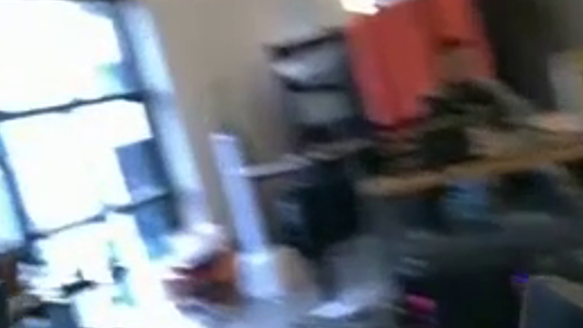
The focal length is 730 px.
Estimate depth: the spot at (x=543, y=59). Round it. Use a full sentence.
In camera coordinates, the spot at (x=543, y=59) has a depth of 4.2 metres.
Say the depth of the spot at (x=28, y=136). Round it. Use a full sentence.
From the viewpoint of this photo, the spot at (x=28, y=136) is 4.8 metres away.
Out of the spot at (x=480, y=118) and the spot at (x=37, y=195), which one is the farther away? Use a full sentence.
Comparing how far the spot at (x=480, y=118) and the spot at (x=37, y=195) are from the camera, the farther is the spot at (x=37, y=195).
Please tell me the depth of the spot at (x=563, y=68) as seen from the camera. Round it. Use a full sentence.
Looking through the camera, the spot at (x=563, y=68) is about 2.8 metres away.
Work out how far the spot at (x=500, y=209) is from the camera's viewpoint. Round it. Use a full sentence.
Seen from the camera, the spot at (x=500, y=209) lies at a depth of 3.5 metres.
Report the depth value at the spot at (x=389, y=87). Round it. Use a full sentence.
The z-distance from the camera to the spot at (x=389, y=87) is 3.7 metres.
